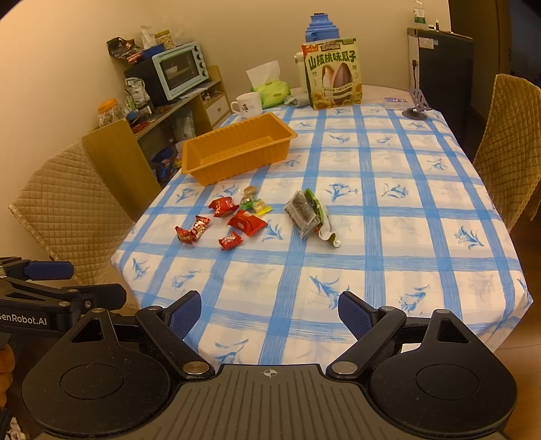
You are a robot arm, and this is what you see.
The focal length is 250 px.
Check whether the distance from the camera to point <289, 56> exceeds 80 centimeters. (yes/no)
yes

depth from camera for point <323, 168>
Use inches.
21.3 inches

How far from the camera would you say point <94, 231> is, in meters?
0.946 meters

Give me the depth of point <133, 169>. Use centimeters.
105.8 centimeters

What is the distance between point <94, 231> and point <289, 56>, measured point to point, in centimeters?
144.4 centimeters

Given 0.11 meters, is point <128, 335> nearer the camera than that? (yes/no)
yes

